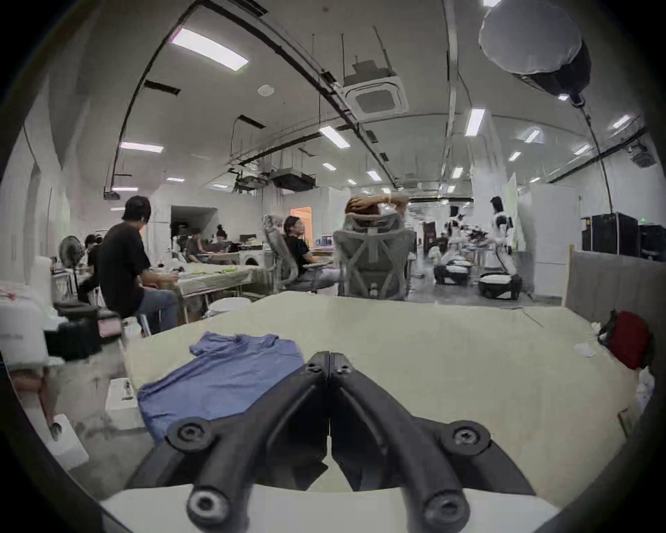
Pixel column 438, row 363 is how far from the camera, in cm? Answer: Roughly 50.3 cm.
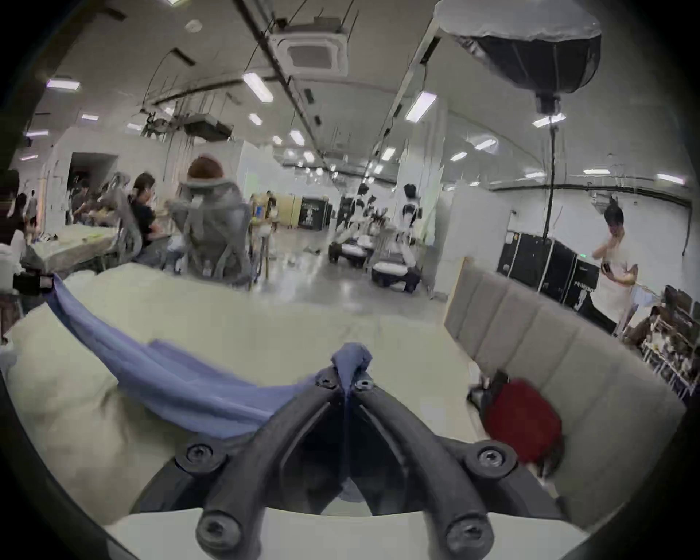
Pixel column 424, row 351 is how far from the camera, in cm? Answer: Roughly 73.1 cm.
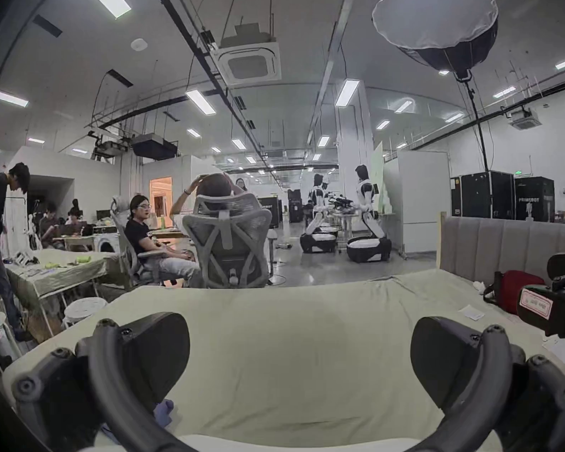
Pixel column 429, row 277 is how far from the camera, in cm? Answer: Roughly 95.8 cm.
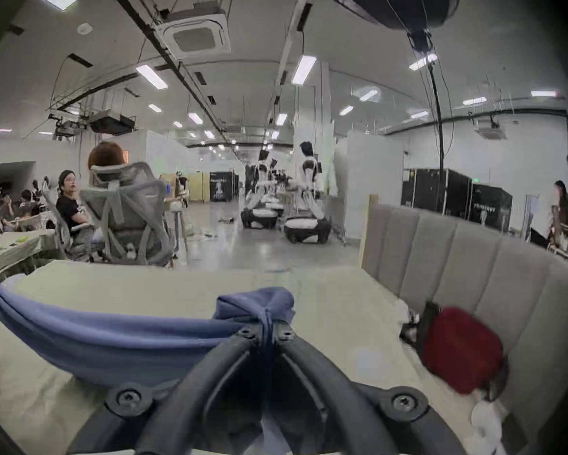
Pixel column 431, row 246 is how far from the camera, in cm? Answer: Roughly 50.2 cm.
